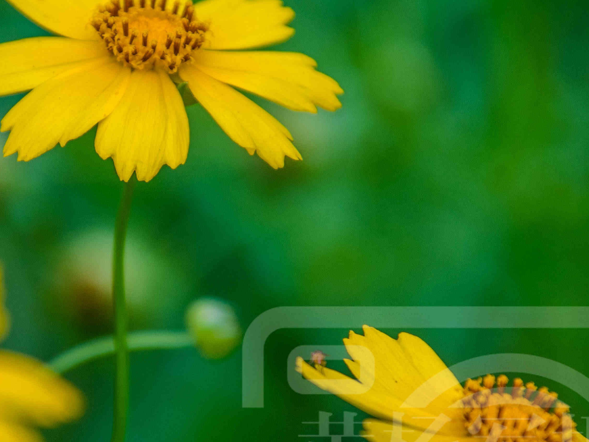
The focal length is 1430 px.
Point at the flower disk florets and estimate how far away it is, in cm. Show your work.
Position in the image: (149, 30)
Edge pixels: (92, 19), (204, 40)
Apparent size = √((204 - 92)² + (40 - 19)²) = 114 px
Physical size ≈ 1.5 cm
Depth = focal length · physical size / apparent size = 1430 · 1.5 / 114 = 18.8 cm
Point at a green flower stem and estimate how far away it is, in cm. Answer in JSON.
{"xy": [121, 414], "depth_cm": 16.2}
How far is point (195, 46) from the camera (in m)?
0.194
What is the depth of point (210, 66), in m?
0.195
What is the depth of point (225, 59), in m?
0.196
